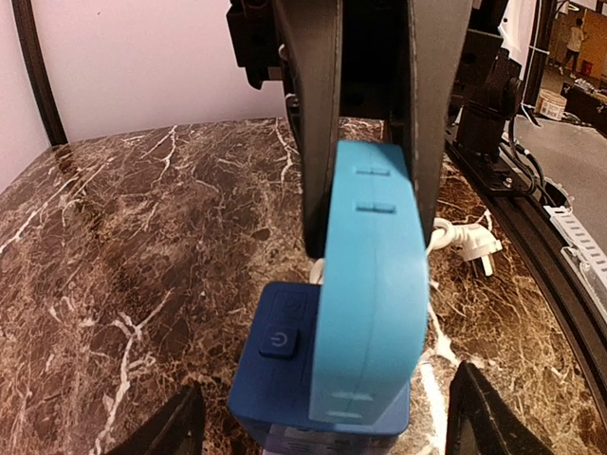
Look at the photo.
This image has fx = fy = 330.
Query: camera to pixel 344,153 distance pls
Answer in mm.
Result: around 73 mm
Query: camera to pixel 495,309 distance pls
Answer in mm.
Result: around 215 mm
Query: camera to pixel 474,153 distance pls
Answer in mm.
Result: around 379 mm
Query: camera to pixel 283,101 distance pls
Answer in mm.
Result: around 567 mm
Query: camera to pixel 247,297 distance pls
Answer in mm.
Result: around 238 mm
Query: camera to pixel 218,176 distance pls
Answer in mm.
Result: around 372 mm
